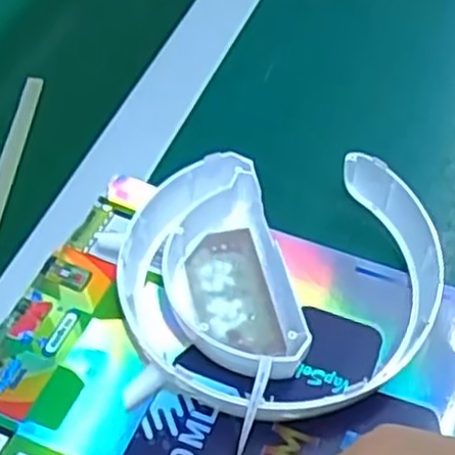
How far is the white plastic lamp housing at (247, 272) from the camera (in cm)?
37.3
